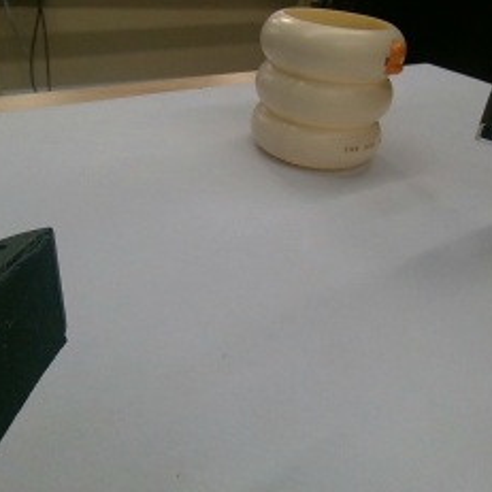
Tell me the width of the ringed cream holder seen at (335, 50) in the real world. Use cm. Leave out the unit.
9.8
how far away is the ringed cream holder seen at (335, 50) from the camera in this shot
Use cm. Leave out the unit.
29.7
